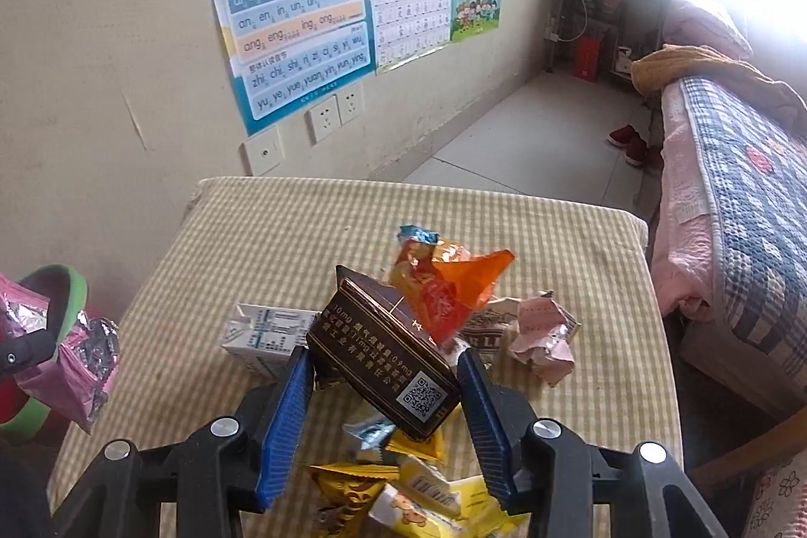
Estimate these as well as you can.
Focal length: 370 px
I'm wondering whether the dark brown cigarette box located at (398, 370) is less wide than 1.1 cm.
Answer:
No
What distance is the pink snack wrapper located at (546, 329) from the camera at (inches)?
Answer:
10.6 in, roughly.
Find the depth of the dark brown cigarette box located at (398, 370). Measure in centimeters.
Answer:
11.0 cm.
